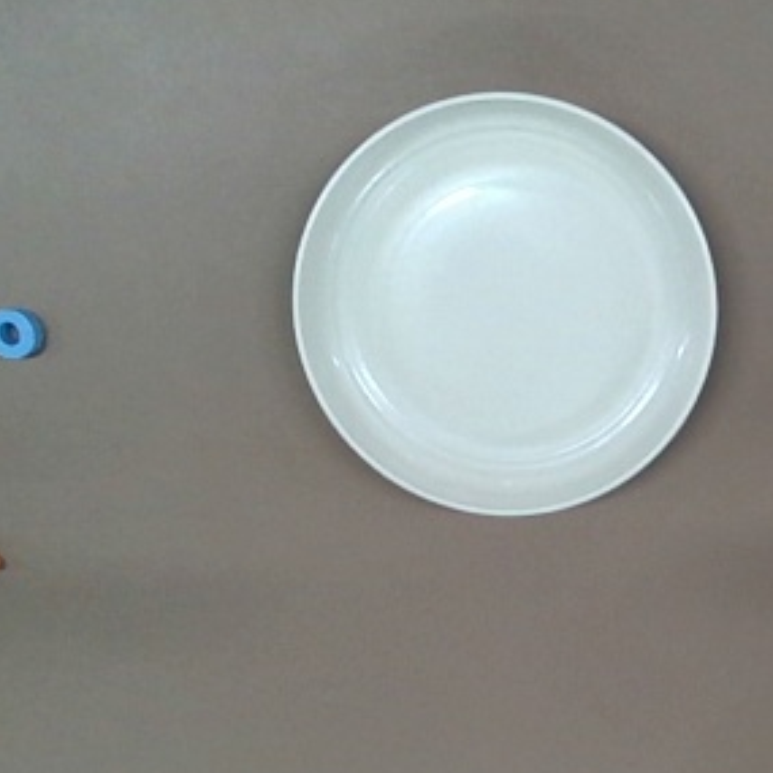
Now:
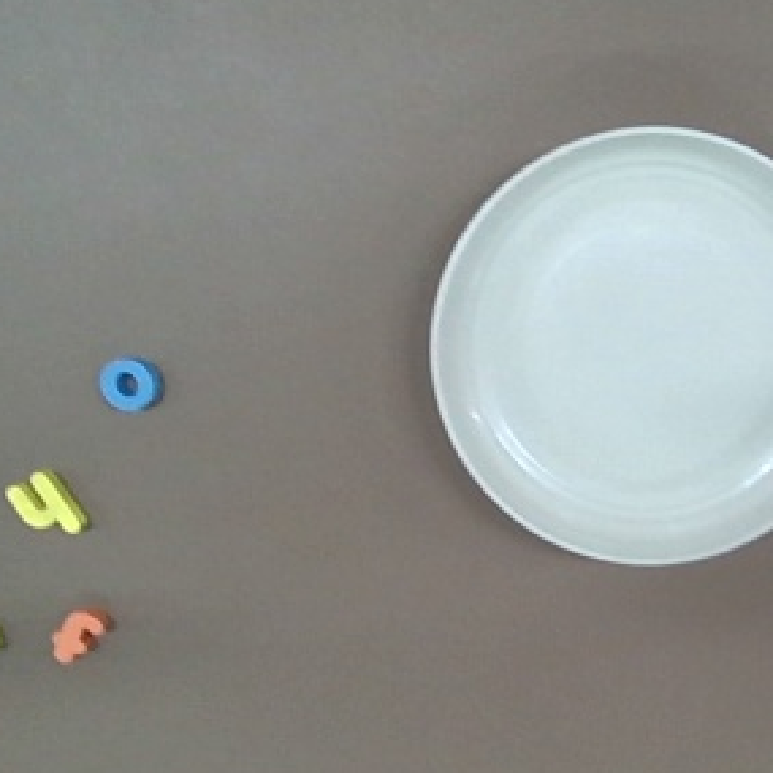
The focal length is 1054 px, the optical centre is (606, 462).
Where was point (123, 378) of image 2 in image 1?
[5, 327]
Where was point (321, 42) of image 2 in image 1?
[188, 5]
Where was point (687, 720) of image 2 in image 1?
[552, 667]
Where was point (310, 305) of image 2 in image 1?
[183, 260]
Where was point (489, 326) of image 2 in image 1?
[352, 283]
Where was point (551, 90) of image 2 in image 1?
[410, 55]
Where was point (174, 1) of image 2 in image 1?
out of view
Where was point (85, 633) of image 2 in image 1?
out of view
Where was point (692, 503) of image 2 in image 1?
[551, 457]
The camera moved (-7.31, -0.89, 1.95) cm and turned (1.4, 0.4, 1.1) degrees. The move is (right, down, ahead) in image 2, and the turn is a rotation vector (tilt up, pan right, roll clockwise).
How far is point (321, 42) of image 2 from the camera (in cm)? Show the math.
Same point in image 1: (188, 5)
Lens distortion: small
With the camera's turn undone = (188, 5) rotated by (-1.4, -0.4, -1.1) degrees = (175, 42)
Shift in x = 175 - 321 = -146 px
Pixels from centre = 175 - 606 = -431 px
Depth = (focal length × move right - pixels from centre × move ahead) / shift = (1054 × (-7.31) - (-431) × 1.95) / (-146) = (-7704.74 - (-840.45)) / (-146) = -6864.29 / (-146) = 47.0 cm
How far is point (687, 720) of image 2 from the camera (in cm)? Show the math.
Same point in image 1: (552, 667)
Lens distortion: small
With the camera's turn undone = (552, 667) rotated by (-1.4, -0.4, -1.1) degrees = (549, 695)
Shift in x = 549 - 687 = -138 px
Pixels from centre = 549 - 606 = -57 px
Depth = (focal length × move right - pixels from centre × move ahead) / shift = (1054 × (-7.31) - (-57) × 1.95) / (-138) = (-7704.74 - (-111.15)) / (-138) = -7593.59 / (-138) = 55.0 cm
